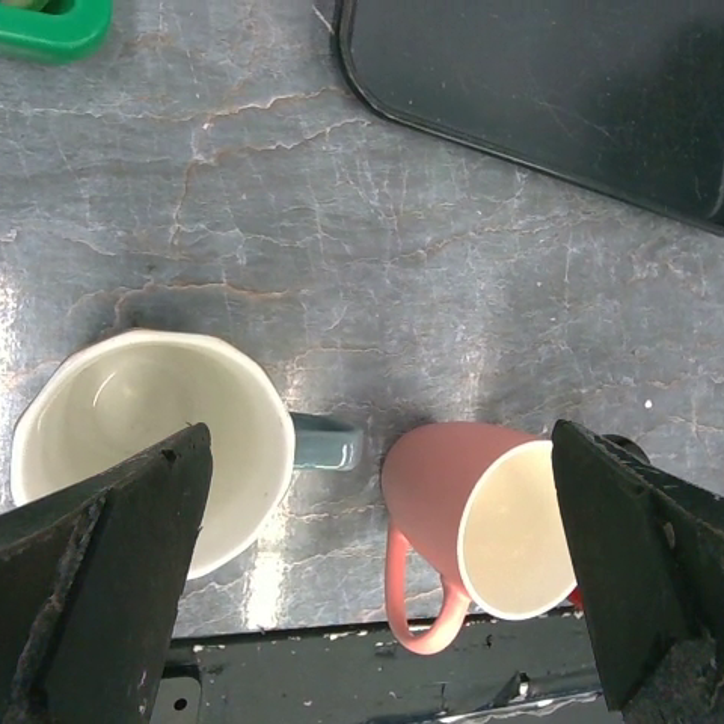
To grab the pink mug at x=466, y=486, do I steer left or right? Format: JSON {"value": "right"}
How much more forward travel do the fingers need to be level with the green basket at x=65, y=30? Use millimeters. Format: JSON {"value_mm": 141}
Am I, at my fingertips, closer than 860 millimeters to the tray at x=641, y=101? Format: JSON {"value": true}
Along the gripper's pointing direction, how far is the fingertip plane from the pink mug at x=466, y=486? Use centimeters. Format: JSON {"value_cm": 4.3}
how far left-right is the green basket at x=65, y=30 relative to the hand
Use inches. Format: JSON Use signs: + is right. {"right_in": -4.4}
